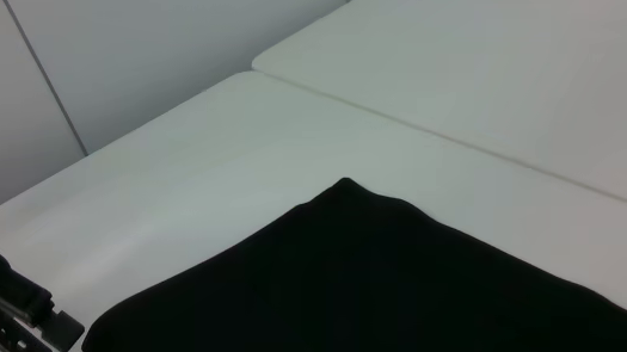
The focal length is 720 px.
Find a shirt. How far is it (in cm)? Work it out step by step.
Location: (366, 302)
Endpoints: (149, 288), (585, 288)
Size in the image = 585 − 149 = 436 px
Real size ≈ 29.3 cm
Distance = focal length × real size / size in the image = 720 × 29.3 / 436 = 48.4 cm
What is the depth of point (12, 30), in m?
0.78
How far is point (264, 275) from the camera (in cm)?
50.5
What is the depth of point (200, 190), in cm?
64.8
